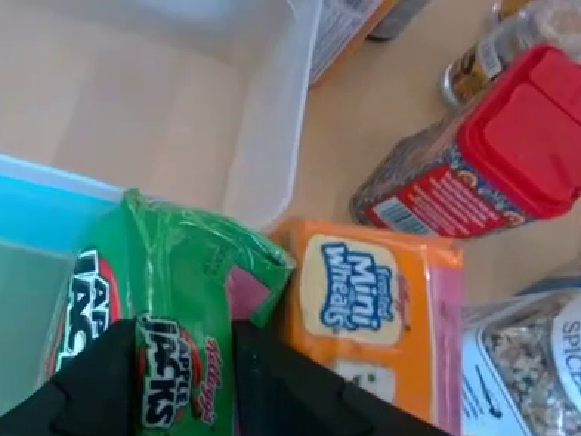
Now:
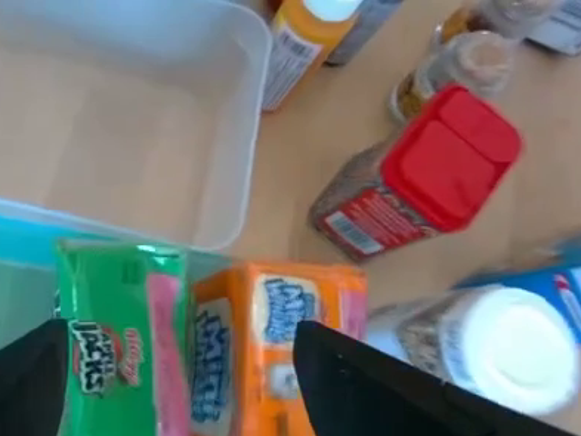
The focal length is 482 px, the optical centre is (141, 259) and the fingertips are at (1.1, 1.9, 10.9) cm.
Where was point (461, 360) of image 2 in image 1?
out of view
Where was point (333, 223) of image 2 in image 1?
[383, 213]
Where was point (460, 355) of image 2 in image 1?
out of view
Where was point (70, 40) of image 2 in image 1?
out of view
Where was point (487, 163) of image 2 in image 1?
out of view
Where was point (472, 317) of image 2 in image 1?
out of view
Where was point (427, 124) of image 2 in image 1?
[516, 88]
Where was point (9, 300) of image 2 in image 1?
[1, 287]
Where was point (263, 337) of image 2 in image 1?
[320, 319]
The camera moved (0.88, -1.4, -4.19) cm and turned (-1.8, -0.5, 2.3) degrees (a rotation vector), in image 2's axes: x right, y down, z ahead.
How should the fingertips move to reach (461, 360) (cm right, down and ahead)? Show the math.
Same point in image 1: out of view, so can't triangulate
Depth by eye ≈ 17.1 cm
Right of the camera = (x - centre x) × depth / focal length = (461 - 141) × 17.1 / 482 = 11.4 cm
Down from the camera = (y - centre y) × depth / focal length = (360 - 259) × 17.1 / 482 = 3.6 cm
Offset = (right, down, depth) - fingertips = (11.4, 3.6, 17.1) - (1.1, 1.9, 10.9) = (10.3, 1.7, 6.2) cm
Between the fingers? no
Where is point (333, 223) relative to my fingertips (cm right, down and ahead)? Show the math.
Same point in image 1: (383, 213)
Lens distortion: small
With the camera's turn undone = (383, 213) rotated by (1.8, 0.5, -2.3) degrees = (387, 188)
Disparity in x = 387 - 333 = 54 px
Pixels from centre = 387 - 141 = 246 px
Depth = (focal length × move right - pixels from centre × move ahead) / disparity = (482 × 0.88 - 246 × (-4.19)) / 54 = (424.16 - (-1030.74)) / 54 = 1454.9 / 54 = 26.9 cm
Right of the camera = (x - centre x) × depth / focal length = (333 - 141) × 26.9 / 482 = 10.7 cm
Down from the camera = (y - centre y) × depth / focal length = (223 - 259) × 26.9 / 482 = -2.0 cm
Offset = (right, down, depth) - fingertips = (10.7, -2.0, 26.9) - (1.1, 1.9, 10.9) = (9.6, -3.9, 16.0) cm
Between the fingers? no
